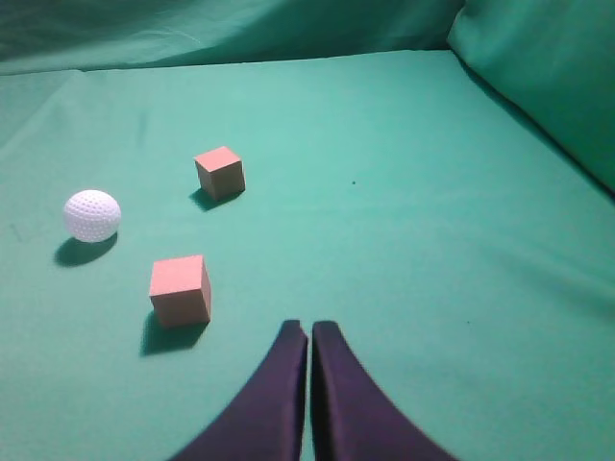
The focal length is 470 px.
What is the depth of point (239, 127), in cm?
52.3
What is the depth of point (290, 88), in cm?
60.2
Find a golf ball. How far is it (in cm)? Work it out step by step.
Position in the image: (92, 214)
Edges: (92, 190), (92, 242)
Size in the image = 242 - 190 = 52 px
True size ≈ 3.9 cm
Distance from the camera = focal length · true size / size in the image = 470 · 3.9 / 52 = 35.2 cm
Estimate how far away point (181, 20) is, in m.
0.670
